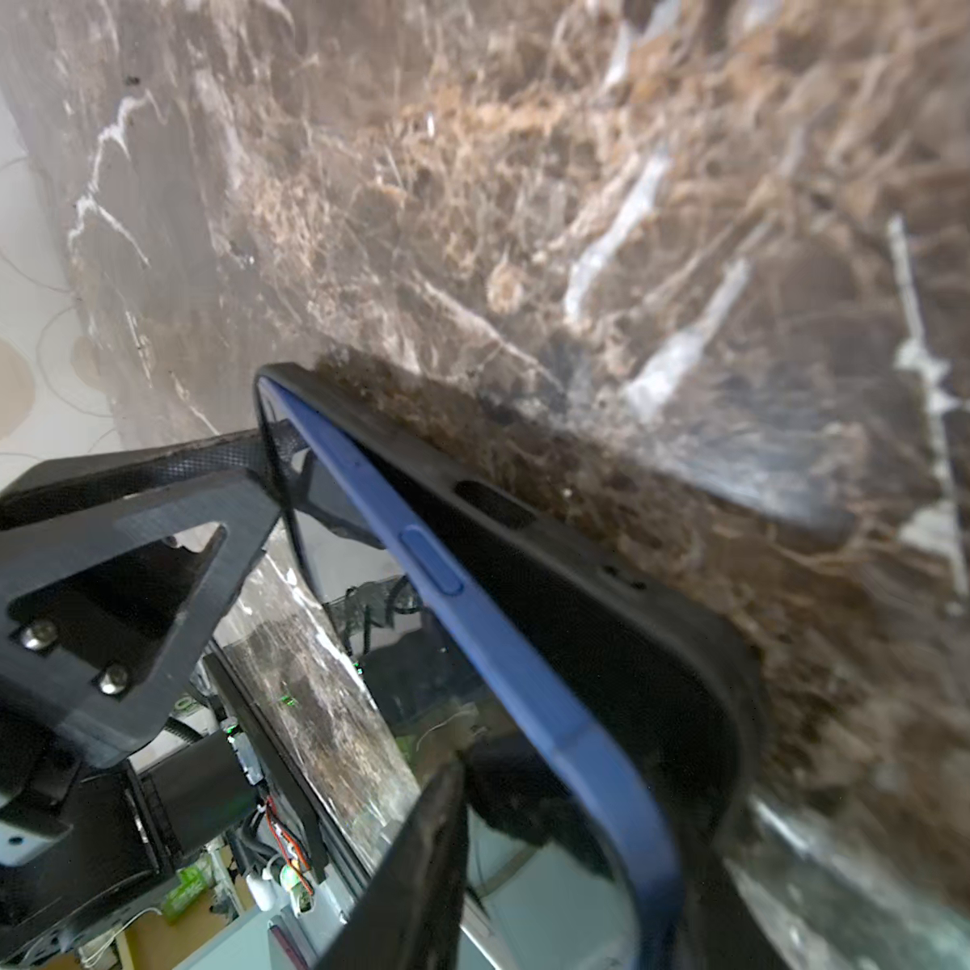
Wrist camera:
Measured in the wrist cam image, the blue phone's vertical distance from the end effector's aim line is 39mm up.
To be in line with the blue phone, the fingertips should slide 17mm left.
